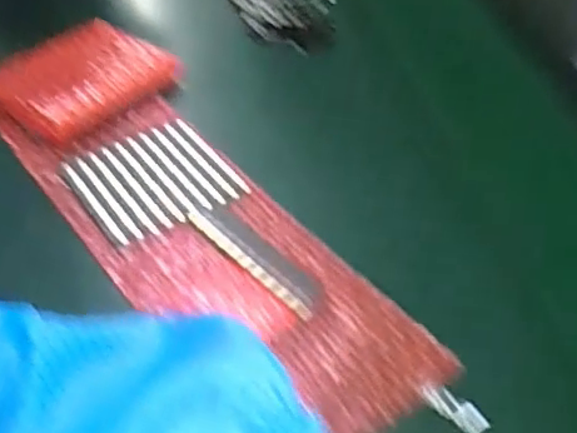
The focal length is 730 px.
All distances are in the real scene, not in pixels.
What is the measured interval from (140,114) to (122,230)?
0.369 ft

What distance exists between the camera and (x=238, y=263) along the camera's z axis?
422 millimetres

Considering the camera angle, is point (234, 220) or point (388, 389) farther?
point (234, 220)

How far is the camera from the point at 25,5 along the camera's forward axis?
87.4cm

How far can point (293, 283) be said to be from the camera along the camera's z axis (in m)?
0.41

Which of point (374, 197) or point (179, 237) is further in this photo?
point (374, 197)

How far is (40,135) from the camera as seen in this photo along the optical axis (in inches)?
19.03

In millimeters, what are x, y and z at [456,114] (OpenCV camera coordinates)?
(117, -72, 536)

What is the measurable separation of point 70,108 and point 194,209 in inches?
4.45

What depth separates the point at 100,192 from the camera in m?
0.46

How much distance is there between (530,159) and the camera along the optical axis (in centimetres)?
52.0

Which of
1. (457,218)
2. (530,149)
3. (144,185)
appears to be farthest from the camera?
(457,218)

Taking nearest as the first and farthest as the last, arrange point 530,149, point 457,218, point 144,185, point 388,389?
point 388,389 < point 144,185 < point 530,149 < point 457,218

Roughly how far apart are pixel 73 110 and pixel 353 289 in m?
0.22

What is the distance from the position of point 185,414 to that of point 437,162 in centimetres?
37.0

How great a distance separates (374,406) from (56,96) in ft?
0.94

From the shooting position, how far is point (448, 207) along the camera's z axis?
0.58 m

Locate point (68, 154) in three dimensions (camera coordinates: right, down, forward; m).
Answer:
(-0.149, -0.042, 0.481)

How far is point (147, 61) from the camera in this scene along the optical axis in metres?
0.54

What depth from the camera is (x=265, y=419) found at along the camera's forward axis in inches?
9.14

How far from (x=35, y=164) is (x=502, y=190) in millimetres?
329

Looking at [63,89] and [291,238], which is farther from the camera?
[63,89]

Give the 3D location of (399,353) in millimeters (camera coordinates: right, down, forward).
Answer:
(56, 70, 387)
